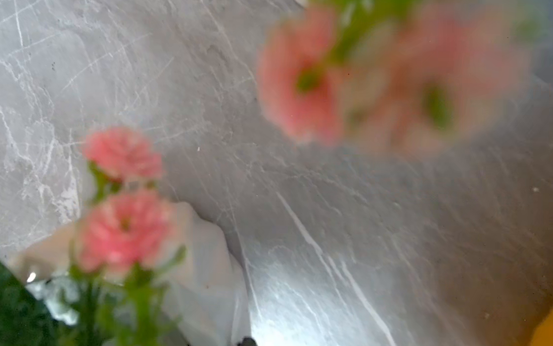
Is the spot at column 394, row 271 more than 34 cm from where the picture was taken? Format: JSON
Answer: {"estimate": false}
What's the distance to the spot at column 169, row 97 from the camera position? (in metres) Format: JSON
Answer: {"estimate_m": 0.166}
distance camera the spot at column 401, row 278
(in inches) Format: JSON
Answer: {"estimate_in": 6.2}
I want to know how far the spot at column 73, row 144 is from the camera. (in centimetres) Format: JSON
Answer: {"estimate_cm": 16.8}
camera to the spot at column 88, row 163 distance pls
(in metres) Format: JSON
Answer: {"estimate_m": 0.165}
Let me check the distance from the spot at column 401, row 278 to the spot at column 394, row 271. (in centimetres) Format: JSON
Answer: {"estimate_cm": 0.4}
